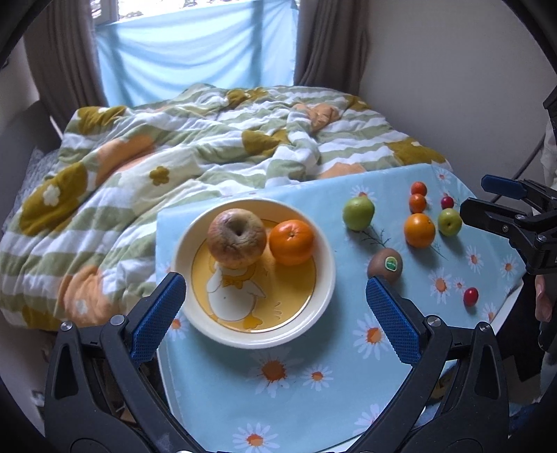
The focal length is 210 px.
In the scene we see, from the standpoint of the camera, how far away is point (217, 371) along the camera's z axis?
0.625ft

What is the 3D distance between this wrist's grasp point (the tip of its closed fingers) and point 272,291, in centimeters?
13.7

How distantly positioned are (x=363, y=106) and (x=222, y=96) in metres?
0.76

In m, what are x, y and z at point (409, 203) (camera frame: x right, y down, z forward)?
(0.250, -0.019, 0.351)

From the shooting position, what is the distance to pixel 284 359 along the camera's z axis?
0.21m

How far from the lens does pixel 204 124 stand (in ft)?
2.51

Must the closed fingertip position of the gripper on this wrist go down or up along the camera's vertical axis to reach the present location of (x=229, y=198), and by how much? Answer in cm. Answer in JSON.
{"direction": "up", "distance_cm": 6.1}

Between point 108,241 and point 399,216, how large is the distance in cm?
72.3

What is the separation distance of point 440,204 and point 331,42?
1.28 metres

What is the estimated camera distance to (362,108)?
1.00m

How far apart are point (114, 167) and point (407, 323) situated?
82.6 centimetres

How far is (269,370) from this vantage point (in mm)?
197

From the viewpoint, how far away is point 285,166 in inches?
22.15

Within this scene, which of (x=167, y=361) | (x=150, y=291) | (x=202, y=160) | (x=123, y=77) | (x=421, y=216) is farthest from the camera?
(x=123, y=77)

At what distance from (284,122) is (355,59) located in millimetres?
852

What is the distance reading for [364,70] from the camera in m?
1.12

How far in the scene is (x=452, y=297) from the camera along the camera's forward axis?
0.807 feet

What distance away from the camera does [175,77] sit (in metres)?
1.06

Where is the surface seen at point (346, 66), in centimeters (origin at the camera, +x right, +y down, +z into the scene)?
(48.0, -102.2, 118.2)

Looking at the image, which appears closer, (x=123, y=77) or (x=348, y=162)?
(x=348, y=162)

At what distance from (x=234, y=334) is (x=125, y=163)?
697 millimetres

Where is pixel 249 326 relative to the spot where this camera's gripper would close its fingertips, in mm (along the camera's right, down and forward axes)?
(-31, 96, 93)

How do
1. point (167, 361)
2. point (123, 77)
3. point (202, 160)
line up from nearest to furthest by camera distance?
point (167, 361)
point (202, 160)
point (123, 77)

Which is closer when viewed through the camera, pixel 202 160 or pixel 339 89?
pixel 202 160

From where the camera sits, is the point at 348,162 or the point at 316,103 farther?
the point at 316,103

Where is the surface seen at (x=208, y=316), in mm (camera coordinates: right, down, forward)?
(-81, 121, 223)

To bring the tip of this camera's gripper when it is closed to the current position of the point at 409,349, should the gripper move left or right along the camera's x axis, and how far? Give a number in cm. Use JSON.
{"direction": "right", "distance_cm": 5.2}
